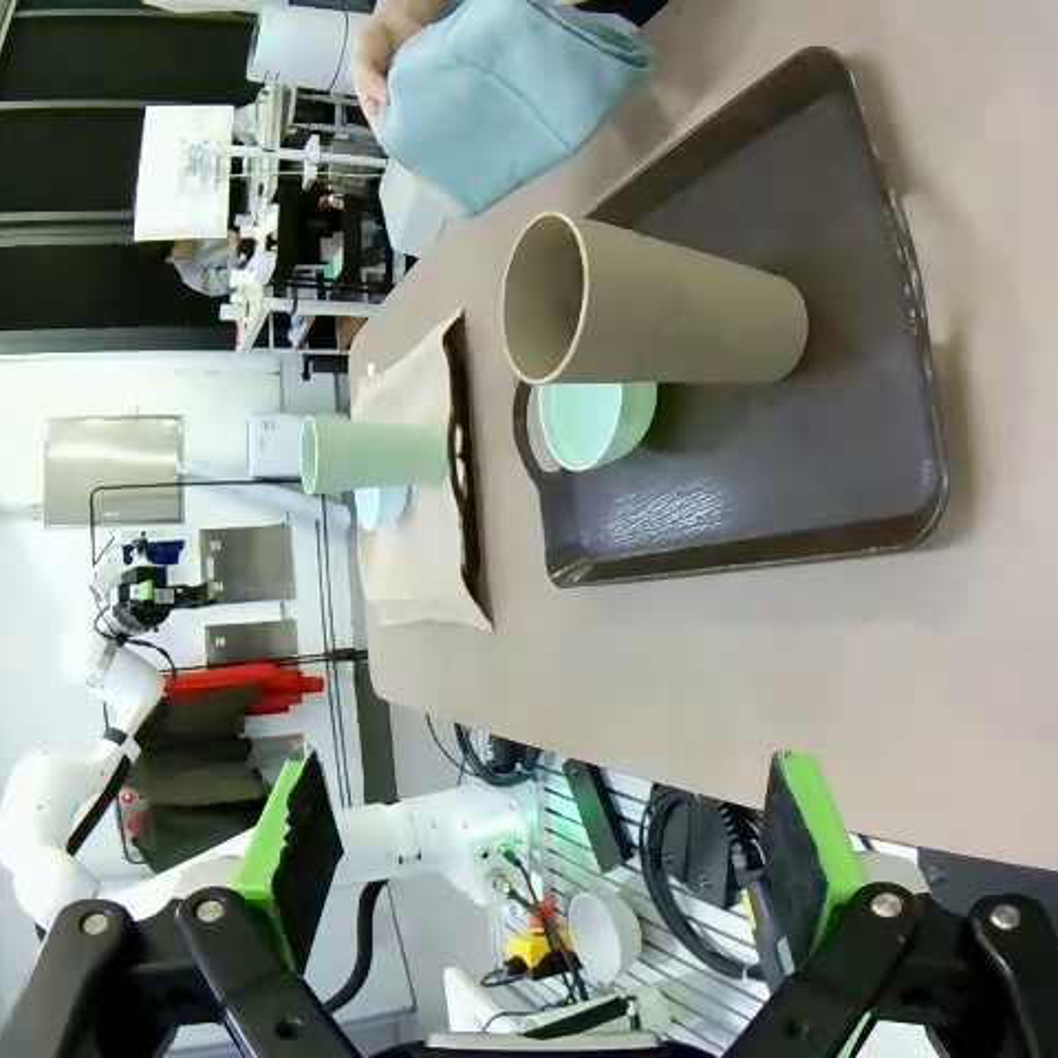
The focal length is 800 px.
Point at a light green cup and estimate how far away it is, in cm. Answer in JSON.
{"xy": [347, 452], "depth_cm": 85.2}
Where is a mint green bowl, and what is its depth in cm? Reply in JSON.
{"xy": [594, 419], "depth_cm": 54.8}
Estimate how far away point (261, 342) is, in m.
3.623
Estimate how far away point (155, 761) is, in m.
3.732
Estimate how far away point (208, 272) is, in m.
3.549
